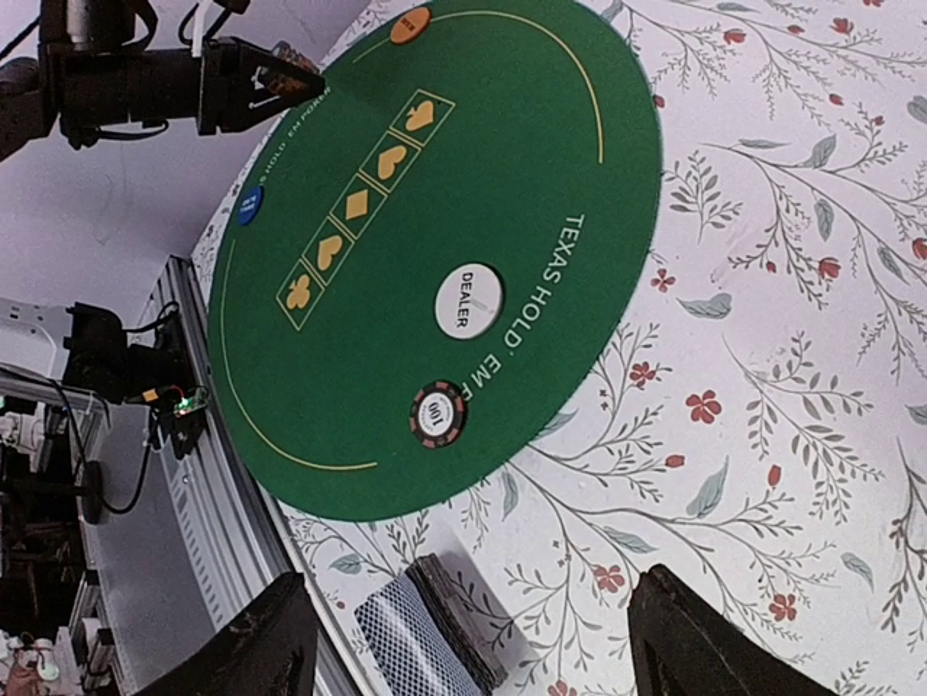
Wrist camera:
Based on this wrist cam shot, is the chip at (439,406) left of where the TCP is now? (yes/no)

Yes

depth of the chip at (439,406)
Round it.

Roughly 30 cm

